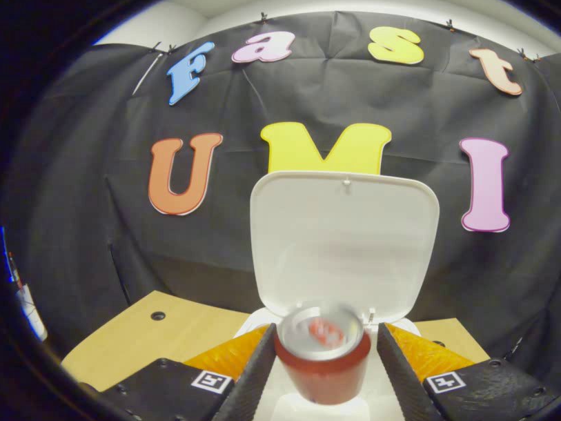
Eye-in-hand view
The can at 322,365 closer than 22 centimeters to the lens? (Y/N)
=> Y
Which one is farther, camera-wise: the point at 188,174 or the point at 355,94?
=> the point at 188,174
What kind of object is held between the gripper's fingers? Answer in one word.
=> Can
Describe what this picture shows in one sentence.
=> A gripper holds a reddish can with a silvery top in front of a white object with its lid open, with a black cloth decorated with colorful letters hanging behind.
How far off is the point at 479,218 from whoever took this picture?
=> about 40.3 centimeters
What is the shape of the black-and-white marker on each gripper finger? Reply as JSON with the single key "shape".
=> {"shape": "square"}
